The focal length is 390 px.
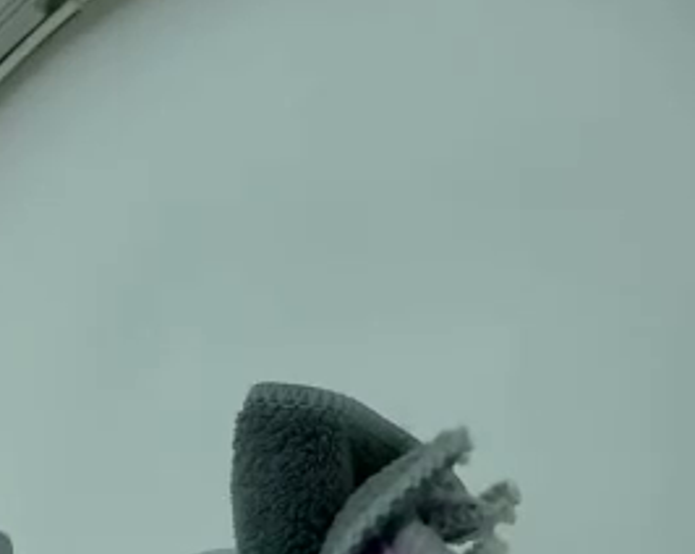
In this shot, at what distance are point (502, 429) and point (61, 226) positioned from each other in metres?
0.949

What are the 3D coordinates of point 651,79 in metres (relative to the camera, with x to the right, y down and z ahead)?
(0.483, -0.337, 0.539)

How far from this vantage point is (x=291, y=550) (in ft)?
0.235

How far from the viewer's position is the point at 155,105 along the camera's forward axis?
0.818m

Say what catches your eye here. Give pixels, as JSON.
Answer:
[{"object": "folded grey cloth", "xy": [338, 542]}]

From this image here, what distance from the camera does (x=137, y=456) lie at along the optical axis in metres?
0.531

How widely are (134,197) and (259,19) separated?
0.482m

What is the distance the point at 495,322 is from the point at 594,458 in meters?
0.203

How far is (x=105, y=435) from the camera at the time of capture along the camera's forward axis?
560 mm

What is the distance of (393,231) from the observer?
553mm

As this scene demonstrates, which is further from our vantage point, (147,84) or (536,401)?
(147,84)

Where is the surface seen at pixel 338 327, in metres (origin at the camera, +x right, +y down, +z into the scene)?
(-0.012, 0.067, 0.523)

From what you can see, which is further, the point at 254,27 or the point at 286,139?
the point at 254,27

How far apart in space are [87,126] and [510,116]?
952 millimetres

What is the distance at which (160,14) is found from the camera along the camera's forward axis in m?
0.985

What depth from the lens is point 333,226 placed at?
0.581 meters

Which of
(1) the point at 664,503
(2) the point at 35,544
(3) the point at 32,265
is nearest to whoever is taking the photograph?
(1) the point at 664,503

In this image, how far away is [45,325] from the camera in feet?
2.264
